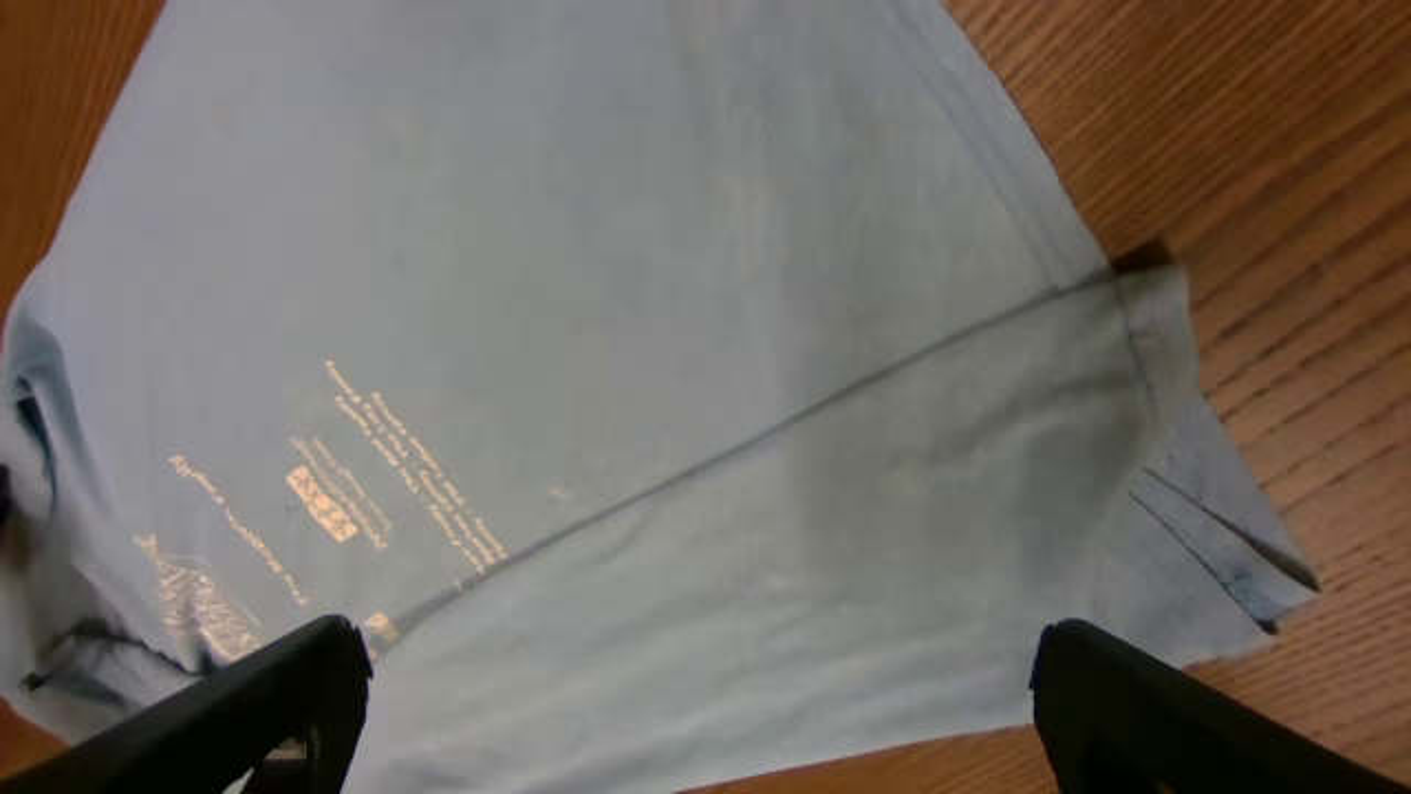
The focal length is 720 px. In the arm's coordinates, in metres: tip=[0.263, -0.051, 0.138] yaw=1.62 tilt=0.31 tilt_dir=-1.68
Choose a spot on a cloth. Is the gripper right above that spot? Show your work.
Cloth: at (585, 345)
Going straight down, the gripper lands at: (844, 340)
Offset right in the image: about -0.092 m
Offset up in the image: about -0.012 m
Image right, in the arm's axes = (cos(yaw), sin(yaw)) = (cos(1.62), sin(1.62)) = (-0.049, 0.999)
Image up, in the arm's axes = (-sin(yaw), cos(yaw)) = (-0.999, -0.049)
Move = offset right * image right + offset up * image up = -0.092 * (-0.049, 0.999) + (-0.012) * (-0.999, -0.049) = (0.016, -0.091) m
Goal = tip + move = (0.263, -0.051) + (0.016, -0.091) = (0.279, -0.142) m
Length of the move = sqrt(0.016^2 + (-0.091)^2) = 0.092 m
Lined up (within 0.02 m)? 0.092 >= 0.02, so no
